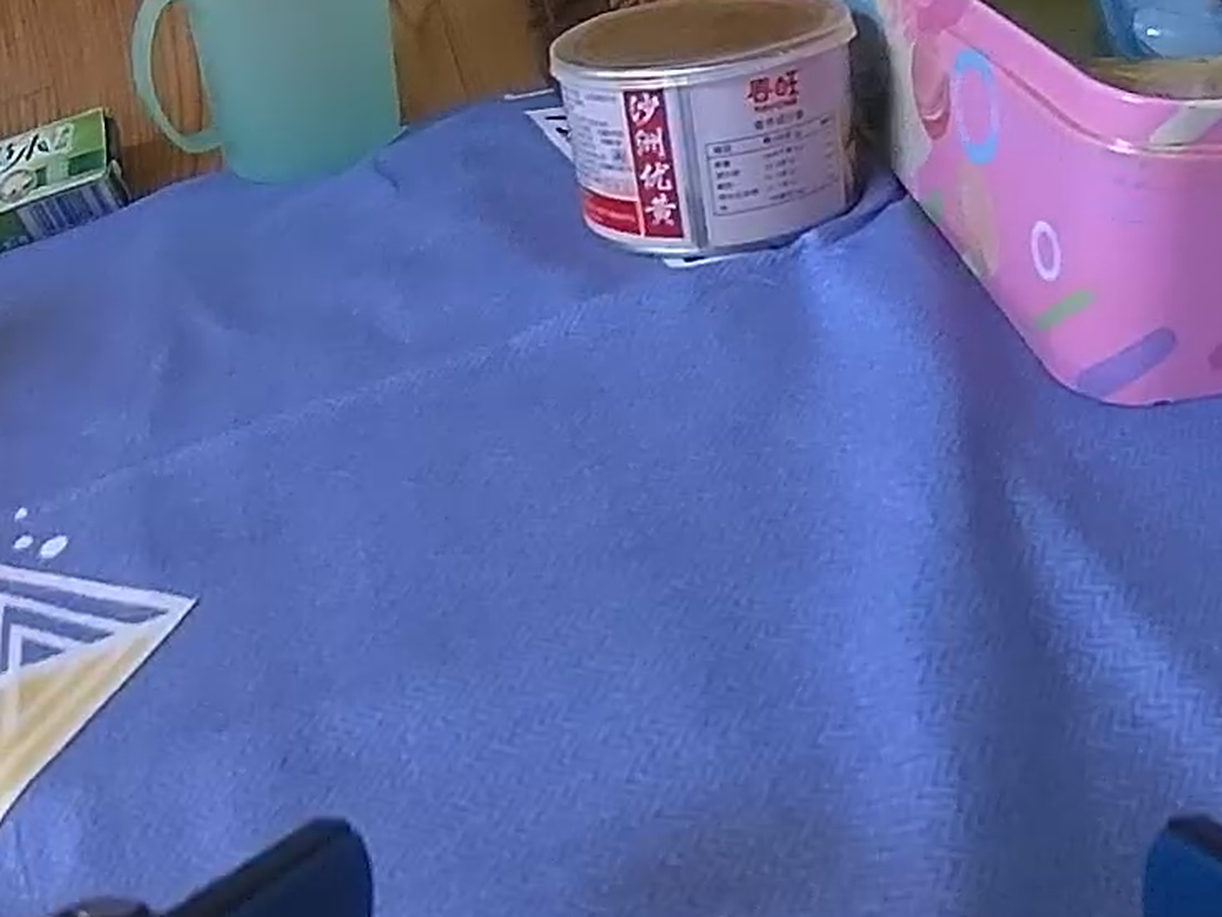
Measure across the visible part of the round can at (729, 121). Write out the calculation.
True span ~ 7.5 cm
Endpoints: (570, 150), (853, 100)
Span in the image = sqrt((853 - 570)**2 + (150 - 100)**2) = 287 px
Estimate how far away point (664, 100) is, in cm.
28.6
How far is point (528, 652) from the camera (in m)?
0.204
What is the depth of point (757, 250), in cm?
31.4
